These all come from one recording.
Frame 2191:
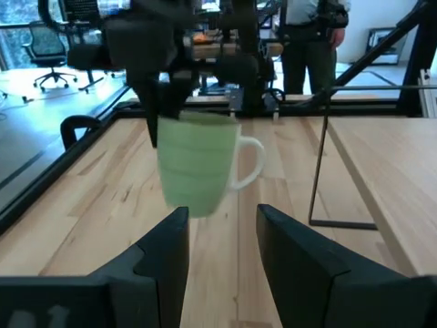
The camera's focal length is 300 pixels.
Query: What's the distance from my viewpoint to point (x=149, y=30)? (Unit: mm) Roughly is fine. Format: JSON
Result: {"result_mm": 223}
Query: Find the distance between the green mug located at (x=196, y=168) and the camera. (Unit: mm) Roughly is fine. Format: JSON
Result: {"result_mm": 288}
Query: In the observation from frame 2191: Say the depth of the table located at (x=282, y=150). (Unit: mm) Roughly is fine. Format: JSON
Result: {"result_mm": 598}
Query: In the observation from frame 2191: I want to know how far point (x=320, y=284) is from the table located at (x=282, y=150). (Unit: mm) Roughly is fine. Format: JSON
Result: {"result_mm": 546}
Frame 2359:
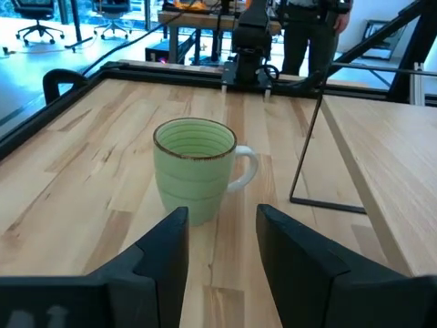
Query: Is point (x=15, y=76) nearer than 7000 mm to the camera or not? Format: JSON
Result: {"result": true}
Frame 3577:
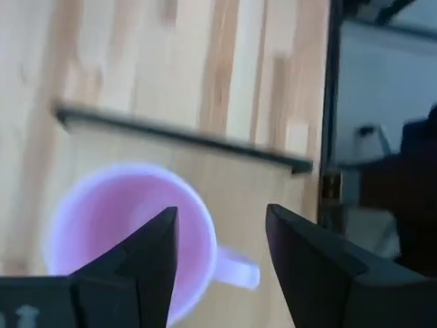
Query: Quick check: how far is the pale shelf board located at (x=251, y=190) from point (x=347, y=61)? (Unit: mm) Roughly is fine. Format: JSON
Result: {"result_mm": 1274}
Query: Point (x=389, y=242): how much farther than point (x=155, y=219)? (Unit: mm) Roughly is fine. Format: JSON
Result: {"result_mm": 1180}
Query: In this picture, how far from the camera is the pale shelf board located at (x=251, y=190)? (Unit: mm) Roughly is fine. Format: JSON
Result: {"result_mm": 411}
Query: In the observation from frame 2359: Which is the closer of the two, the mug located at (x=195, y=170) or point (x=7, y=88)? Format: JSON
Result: {"result": "mug located at (x=195, y=170)"}
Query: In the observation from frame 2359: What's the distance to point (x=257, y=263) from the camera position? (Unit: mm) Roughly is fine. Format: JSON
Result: {"result_mm": 313}
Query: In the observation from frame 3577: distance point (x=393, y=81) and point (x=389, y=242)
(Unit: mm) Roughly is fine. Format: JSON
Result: {"result_mm": 753}
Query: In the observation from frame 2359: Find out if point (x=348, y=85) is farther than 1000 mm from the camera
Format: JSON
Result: {"result": false}
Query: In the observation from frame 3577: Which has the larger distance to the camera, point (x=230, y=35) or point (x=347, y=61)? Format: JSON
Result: {"result": "point (x=347, y=61)"}
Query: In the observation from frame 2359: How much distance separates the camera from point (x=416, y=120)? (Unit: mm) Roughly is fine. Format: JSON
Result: {"result_mm": 291}
